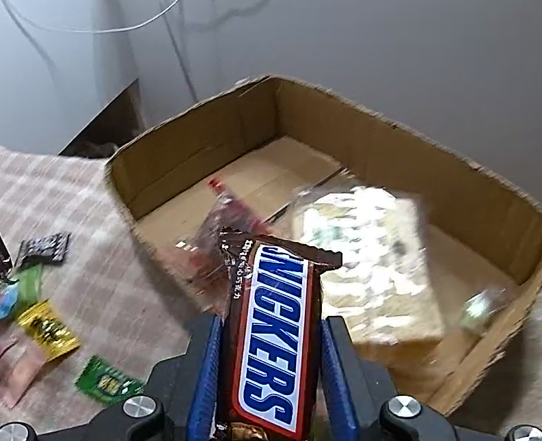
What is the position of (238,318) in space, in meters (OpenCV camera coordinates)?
(-0.008, 0.025, 0.106)

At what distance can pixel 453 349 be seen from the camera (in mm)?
215

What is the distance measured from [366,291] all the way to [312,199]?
0.233 feet

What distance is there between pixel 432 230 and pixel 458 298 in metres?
0.056

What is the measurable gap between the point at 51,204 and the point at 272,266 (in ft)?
0.992

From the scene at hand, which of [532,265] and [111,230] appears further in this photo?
[111,230]

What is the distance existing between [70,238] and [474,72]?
22.74 inches

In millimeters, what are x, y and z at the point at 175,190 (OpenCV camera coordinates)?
(-75, -24, 325)

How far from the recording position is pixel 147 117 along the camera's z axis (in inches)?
33.70

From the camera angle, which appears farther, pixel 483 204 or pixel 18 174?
pixel 18 174

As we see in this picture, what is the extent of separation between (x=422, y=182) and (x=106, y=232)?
238 millimetres

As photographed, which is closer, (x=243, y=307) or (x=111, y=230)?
(x=243, y=307)

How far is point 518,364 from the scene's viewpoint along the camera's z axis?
0.206 meters

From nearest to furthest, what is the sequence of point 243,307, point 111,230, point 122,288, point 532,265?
point 243,307, point 532,265, point 122,288, point 111,230

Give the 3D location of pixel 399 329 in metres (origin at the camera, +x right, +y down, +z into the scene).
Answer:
(0.062, 0.052, 0.193)

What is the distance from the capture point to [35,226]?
327 mm

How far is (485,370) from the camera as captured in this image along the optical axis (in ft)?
0.480

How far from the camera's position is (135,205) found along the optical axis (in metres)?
0.307

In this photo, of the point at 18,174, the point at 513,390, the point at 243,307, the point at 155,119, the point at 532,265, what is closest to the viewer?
the point at 243,307

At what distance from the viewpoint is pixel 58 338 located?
0.244 meters

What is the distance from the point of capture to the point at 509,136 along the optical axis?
601 millimetres

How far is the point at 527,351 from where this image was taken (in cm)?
21.0

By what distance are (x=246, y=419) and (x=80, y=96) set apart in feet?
2.286
